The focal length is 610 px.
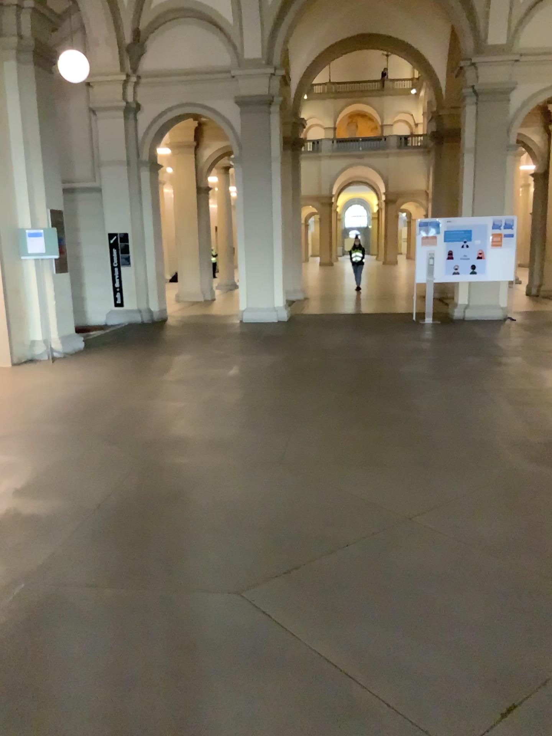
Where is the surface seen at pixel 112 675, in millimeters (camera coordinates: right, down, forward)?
(-587, 1140, 2219)

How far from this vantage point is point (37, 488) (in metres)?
3.93

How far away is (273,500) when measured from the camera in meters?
3.71

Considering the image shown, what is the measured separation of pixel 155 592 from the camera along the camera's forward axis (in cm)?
274

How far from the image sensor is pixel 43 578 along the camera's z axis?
2875mm

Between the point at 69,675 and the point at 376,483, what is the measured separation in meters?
2.24

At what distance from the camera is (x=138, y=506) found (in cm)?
365

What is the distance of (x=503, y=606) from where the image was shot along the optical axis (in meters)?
2.60

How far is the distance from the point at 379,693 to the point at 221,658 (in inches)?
23.3

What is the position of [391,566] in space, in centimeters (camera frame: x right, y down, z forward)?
(55, 98, 293)

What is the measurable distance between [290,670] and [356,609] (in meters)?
0.46

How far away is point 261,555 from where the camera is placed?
3055mm

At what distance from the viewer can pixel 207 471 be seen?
418cm

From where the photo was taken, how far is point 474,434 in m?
4.84

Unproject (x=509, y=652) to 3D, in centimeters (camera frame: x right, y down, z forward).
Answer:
(88, 110, 231)

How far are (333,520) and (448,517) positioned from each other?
644 millimetres
